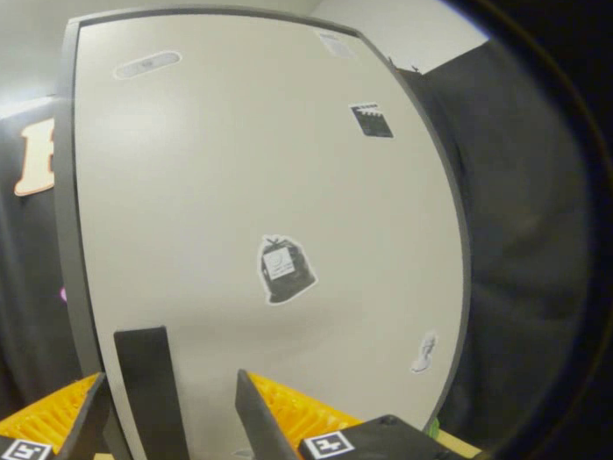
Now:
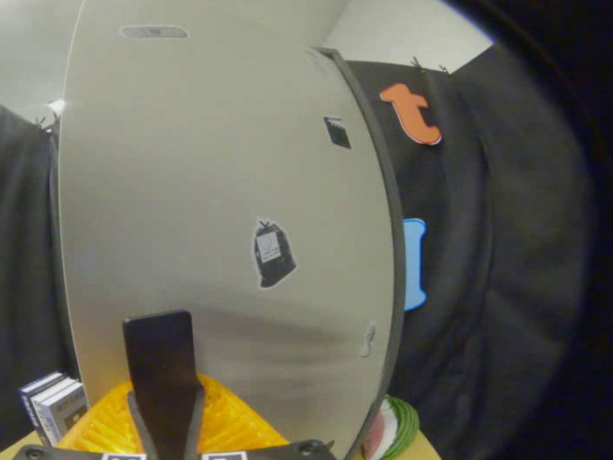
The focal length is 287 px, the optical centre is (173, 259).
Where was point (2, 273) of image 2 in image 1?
out of view
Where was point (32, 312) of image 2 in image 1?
out of view
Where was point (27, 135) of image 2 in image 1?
out of view
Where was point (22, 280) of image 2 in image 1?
out of view
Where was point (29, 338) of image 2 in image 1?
out of view
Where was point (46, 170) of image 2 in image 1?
out of view
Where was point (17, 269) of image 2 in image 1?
out of view
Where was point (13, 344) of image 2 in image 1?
out of view
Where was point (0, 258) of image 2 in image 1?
out of view
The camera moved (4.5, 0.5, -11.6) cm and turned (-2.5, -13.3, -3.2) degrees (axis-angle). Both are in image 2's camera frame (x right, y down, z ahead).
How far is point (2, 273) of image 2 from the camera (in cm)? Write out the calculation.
In image 1: out of view, so can't triangulate
Depth: about 74.9 cm
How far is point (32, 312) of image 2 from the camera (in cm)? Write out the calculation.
In image 1: out of view, so can't triangulate
Depth: about 84.1 cm
